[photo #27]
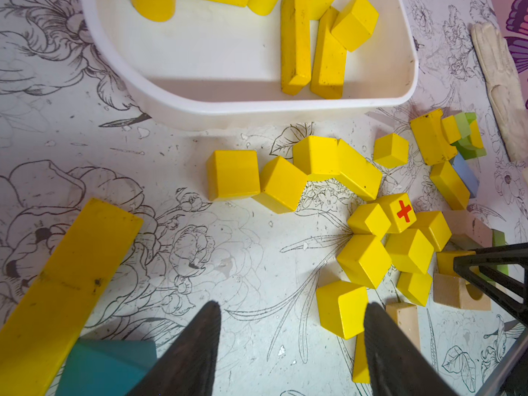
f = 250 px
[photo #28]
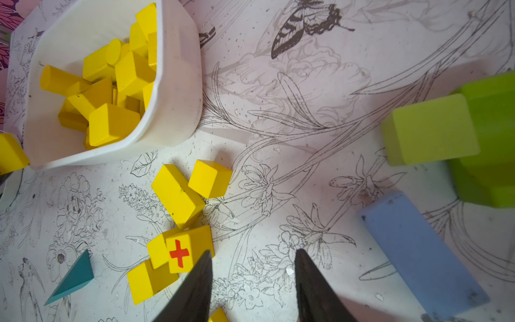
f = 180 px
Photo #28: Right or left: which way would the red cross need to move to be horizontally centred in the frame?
right
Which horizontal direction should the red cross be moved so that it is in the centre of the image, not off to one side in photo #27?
left
